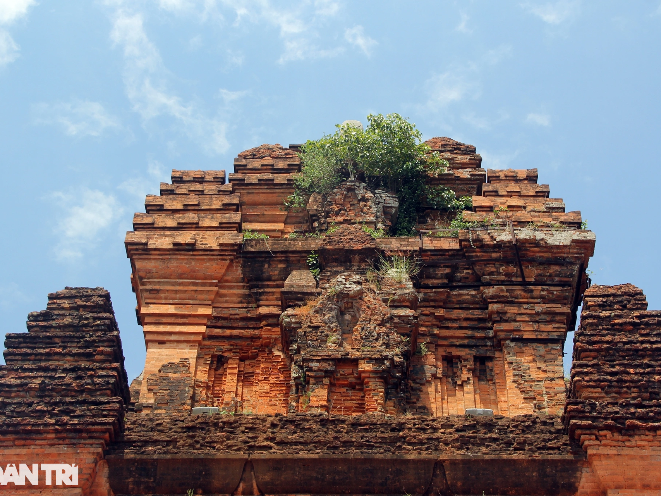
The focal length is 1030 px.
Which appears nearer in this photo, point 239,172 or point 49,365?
point 49,365

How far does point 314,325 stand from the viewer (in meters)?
16.5

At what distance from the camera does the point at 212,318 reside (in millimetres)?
18253

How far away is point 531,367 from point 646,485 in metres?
4.27

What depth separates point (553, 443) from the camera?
1347 centimetres

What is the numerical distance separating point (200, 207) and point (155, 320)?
9.73 feet

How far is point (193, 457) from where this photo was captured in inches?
526

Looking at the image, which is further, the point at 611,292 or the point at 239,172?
the point at 239,172

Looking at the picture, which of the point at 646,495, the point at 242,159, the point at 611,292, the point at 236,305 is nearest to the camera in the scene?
the point at 646,495

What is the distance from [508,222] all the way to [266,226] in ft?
16.0

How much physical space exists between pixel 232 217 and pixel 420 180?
396 centimetres

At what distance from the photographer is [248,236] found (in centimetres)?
1914

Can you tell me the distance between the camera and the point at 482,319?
58.9 feet

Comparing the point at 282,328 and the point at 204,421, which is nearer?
the point at 204,421

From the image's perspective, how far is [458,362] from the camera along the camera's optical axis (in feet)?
57.6

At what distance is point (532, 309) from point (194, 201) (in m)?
6.92

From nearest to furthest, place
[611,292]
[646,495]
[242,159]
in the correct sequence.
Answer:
[646,495] → [611,292] → [242,159]

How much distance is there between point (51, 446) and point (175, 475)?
1731 mm

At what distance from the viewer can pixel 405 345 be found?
16390 mm

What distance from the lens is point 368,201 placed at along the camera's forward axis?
19616 mm

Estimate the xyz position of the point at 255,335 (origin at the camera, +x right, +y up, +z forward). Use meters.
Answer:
(-1.33, -1.54, 18.15)

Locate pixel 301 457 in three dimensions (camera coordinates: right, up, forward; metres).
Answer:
(-0.38, -2.72, 13.32)

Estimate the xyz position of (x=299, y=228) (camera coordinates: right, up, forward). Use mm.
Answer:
(-625, 398, 20465)
